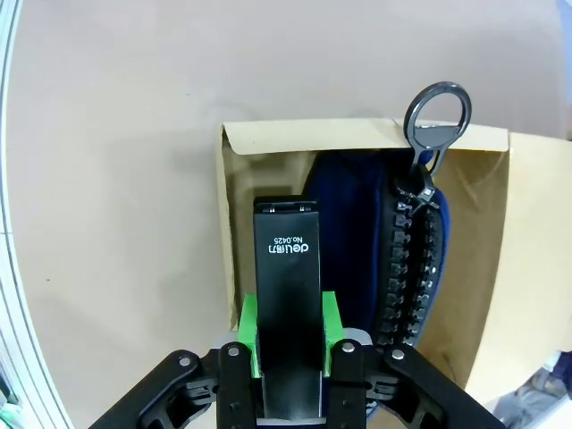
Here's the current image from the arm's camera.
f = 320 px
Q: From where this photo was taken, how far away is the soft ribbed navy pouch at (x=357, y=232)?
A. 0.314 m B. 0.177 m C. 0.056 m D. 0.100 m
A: B.
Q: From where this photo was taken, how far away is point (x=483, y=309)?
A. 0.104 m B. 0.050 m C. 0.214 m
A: C.
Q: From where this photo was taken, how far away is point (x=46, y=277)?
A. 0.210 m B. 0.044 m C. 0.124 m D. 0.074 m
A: A.
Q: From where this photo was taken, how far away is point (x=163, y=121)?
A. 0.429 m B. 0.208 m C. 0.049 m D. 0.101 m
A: B.
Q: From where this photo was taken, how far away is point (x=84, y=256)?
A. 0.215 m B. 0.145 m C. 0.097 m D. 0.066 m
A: A.
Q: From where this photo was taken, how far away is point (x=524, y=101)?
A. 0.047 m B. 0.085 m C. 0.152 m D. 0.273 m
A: D.
